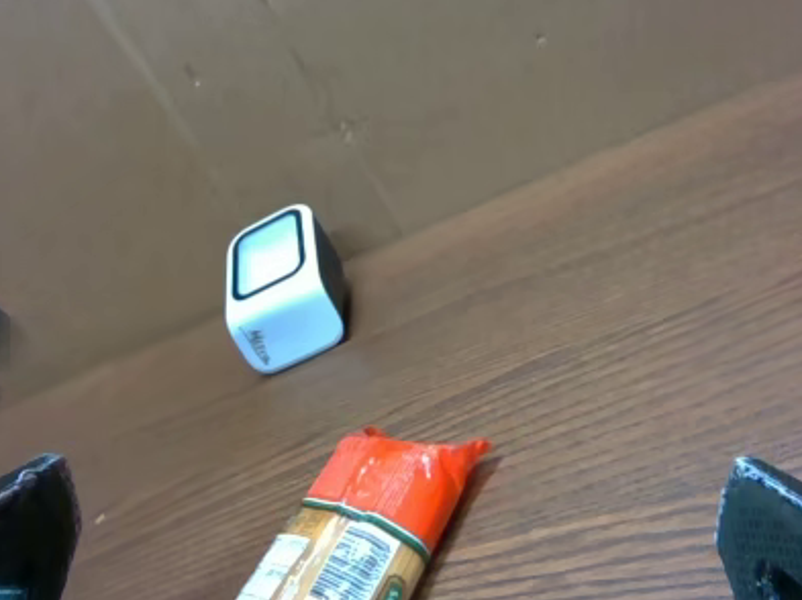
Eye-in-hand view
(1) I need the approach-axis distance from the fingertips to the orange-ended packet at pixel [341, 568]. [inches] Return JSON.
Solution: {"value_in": 5.4}
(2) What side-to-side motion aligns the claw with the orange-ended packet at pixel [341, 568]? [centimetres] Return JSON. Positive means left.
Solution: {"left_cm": 2.5}
